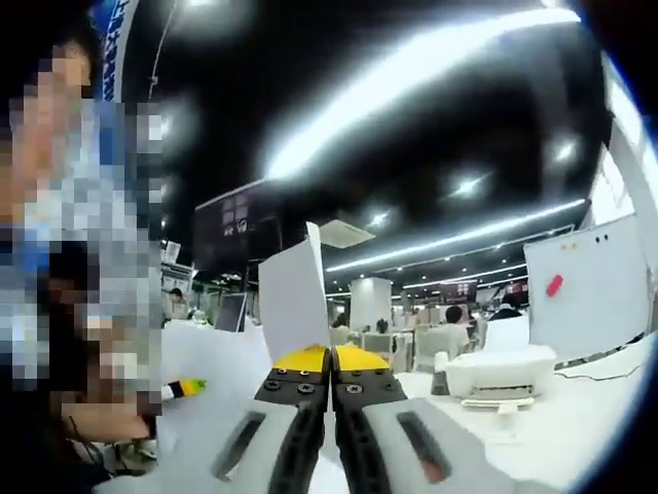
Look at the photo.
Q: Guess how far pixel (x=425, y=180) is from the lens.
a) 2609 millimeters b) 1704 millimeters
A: a
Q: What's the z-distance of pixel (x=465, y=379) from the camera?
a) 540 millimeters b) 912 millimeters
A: a
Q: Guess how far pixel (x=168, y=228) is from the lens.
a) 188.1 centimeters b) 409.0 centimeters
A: b
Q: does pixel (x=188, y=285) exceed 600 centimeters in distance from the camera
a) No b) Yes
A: a
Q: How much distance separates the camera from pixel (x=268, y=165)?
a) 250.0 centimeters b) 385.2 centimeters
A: a
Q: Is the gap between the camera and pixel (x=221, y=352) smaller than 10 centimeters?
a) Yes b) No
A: b
